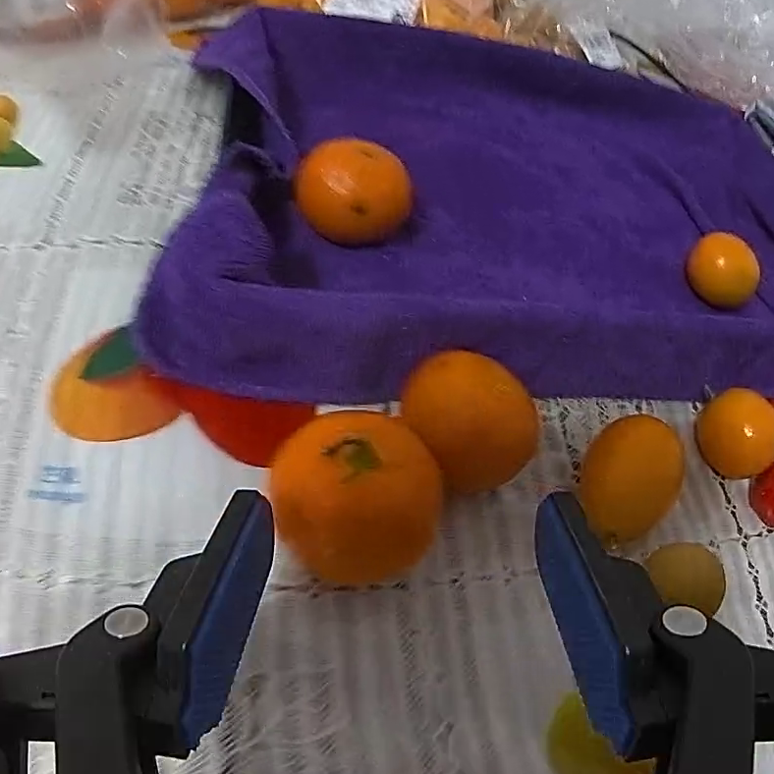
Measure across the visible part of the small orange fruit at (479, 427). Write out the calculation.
Actual size ≈ 4.0 cm
Edges: (433, 356), (512, 478)
Size in the image = √((512 − 433)² + (478 − 356)²) = 145 px
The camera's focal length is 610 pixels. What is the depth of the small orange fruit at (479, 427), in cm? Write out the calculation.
Depth = focal length × actual size / size in the image = 610 × 4.0 / 145 = 16.8 cm
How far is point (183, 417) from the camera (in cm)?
16.5
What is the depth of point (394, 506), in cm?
13.1
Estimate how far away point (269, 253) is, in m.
0.16
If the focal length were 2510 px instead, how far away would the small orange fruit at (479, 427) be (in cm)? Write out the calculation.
Depth = focal length × actual size / size in the image = 2510 × 4.0 / 145 = 69.2 cm
